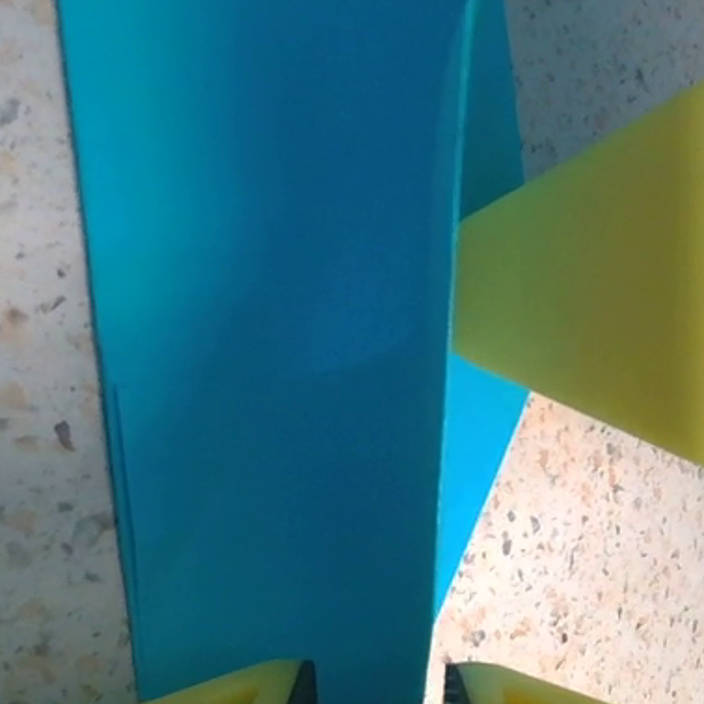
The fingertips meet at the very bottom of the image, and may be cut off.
Tell me how far the end effector's fingertips are from the part-folded teal-blue paper sheet at (285, 142).
Roughly 72 millimeters
